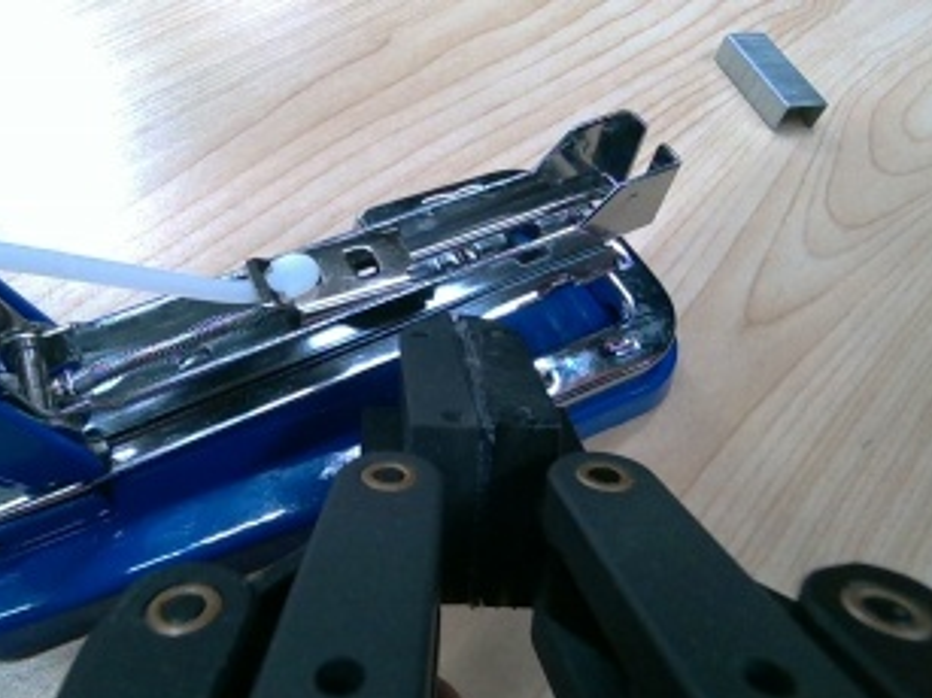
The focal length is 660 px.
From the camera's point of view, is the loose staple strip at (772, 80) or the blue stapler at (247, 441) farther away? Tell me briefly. The farther one is the loose staple strip.
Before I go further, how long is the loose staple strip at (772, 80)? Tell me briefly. I'd put the loose staple strip at (772, 80) at 37mm.
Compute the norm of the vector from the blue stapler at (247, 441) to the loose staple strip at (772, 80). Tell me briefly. Looks like 179mm.
